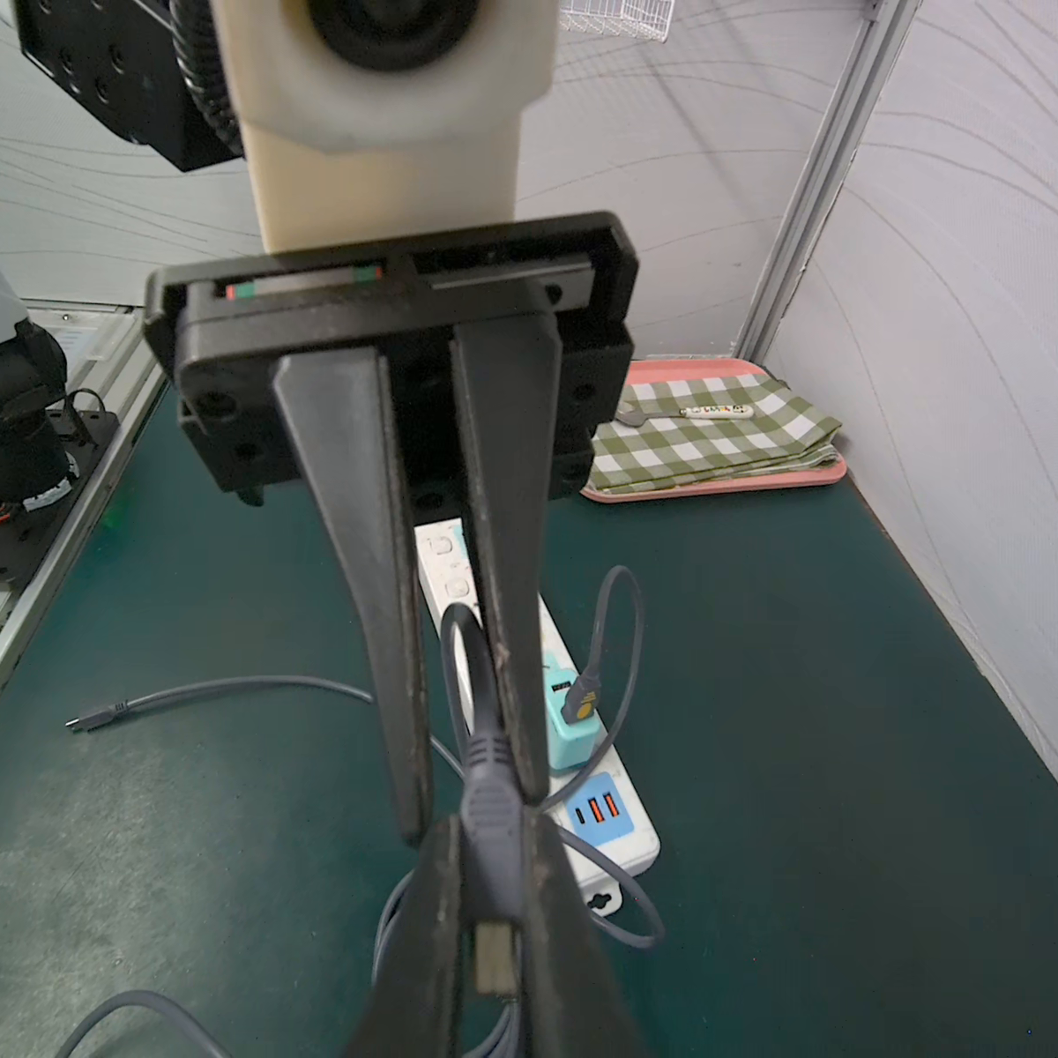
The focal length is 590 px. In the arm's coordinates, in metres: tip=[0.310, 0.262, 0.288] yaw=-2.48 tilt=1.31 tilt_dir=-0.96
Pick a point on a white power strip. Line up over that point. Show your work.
White power strip: pixel (605, 813)
Where the gripper would land: (486, 854)
Error right in the image ≈ 0.110 m
Error up in the image ≈ 0.115 m
Image right, in the arm's axes = (cos(yaw), sin(yaw)) = (cos(-2.48), sin(-2.48)) = (-0.789, -0.614)
Image up, in the arm's axes = (-sin(yaw), cos(yaw)) = (0.614, -0.789)
Move = error right × image right + error up × image up = 0.110 × (-0.789, -0.614) + 0.115 × (0.614, -0.789) = (-0.016, -0.158) m
New position = tip + move = (0.310, 0.262) + (-0.016, -0.158) = (0.294, 0.104) m
Length of the move = √((-0.016)² + (-0.158)²) = 0.159 m
Lined up before the move (within 0.02 m)? 0.159 ≥ 0.02, so no
